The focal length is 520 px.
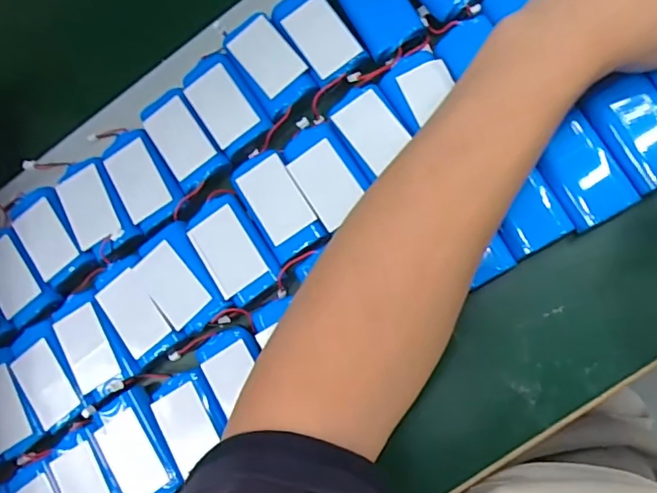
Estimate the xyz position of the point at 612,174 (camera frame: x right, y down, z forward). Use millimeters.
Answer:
(157, -40, 285)

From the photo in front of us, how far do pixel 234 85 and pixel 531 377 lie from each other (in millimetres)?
252

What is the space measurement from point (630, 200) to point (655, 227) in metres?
0.024

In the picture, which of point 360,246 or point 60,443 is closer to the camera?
point 360,246

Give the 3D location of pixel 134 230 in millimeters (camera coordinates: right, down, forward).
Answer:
(-125, -10, 333)

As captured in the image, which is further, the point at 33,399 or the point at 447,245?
the point at 33,399

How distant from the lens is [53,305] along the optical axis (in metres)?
0.343

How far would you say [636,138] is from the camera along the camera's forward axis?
28.5cm

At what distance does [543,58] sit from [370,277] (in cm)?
12.9

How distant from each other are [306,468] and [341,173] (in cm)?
16.7

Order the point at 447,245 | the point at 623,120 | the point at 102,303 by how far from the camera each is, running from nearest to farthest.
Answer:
the point at 447,245, the point at 623,120, the point at 102,303

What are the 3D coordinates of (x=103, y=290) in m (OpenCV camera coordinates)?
(-0.144, 0.028, 0.330)

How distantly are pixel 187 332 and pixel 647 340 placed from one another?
26.3cm

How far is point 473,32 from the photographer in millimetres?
307

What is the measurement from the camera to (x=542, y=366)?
0.290 m

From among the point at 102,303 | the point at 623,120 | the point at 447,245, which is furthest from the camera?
the point at 102,303

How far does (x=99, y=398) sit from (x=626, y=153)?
13.60 inches

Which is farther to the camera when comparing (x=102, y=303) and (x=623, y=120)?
(x=102, y=303)

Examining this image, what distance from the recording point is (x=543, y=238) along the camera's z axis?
0.954ft

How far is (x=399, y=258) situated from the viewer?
23.2 cm

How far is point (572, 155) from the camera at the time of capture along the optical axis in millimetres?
290

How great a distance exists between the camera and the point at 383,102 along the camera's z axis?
0.309 metres

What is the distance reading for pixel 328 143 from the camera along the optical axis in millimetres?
314
